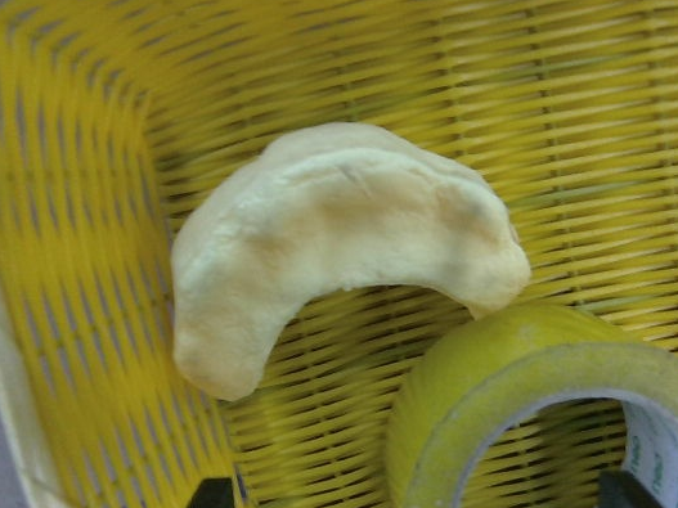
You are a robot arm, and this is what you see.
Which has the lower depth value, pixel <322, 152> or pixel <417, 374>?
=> pixel <322, 152>
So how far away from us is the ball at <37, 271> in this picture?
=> no ball visible
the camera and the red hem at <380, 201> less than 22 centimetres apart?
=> not visible
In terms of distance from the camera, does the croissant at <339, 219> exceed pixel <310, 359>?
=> nope
